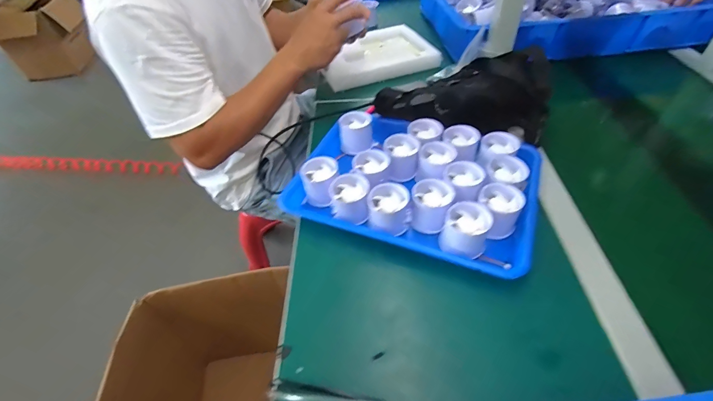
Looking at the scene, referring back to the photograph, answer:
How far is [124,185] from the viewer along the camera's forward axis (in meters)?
1.78

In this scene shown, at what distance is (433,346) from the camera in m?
0.41

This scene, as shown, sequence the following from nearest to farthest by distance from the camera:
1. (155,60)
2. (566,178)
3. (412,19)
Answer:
(155,60) → (412,19) → (566,178)

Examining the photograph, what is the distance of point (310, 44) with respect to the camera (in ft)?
1.86

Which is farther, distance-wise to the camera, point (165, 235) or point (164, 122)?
point (165, 235)

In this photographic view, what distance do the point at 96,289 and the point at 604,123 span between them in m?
2.38

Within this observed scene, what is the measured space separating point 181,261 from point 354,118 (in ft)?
5.67

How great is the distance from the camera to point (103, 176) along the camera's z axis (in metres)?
1.78

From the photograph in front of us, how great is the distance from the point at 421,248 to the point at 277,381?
0.23 metres

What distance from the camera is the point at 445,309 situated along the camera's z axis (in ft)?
1.41

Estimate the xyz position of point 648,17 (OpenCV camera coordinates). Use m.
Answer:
(0.602, -0.377, 0.716)

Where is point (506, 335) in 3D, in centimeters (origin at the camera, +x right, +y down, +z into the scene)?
(16.5, 14.9, 38.3)

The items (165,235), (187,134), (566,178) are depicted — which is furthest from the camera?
(165,235)

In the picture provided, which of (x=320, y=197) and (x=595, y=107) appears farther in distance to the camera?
(x=595, y=107)

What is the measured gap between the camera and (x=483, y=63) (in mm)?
641

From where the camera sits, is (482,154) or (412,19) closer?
(482,154)

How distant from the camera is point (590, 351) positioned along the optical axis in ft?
1.11

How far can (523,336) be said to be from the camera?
373 millimetres

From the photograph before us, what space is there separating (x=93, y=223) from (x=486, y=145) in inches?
81.69

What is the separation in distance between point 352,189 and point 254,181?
1.258ft

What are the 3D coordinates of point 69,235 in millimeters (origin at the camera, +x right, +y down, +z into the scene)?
(-1530, 185, 1855)

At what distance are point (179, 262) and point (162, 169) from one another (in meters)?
0.53

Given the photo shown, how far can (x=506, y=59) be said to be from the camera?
0.63 meters
